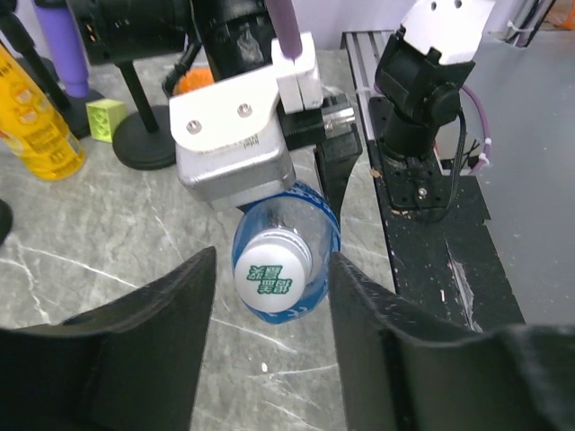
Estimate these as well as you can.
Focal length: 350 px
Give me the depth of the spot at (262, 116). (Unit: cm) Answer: roughly 12.8 cm
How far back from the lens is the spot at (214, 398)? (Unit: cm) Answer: roughly 30.7 cm
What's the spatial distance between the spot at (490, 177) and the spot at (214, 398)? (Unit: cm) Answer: roughly 40.4 cm
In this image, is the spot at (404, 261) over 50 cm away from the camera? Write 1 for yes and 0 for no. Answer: 0
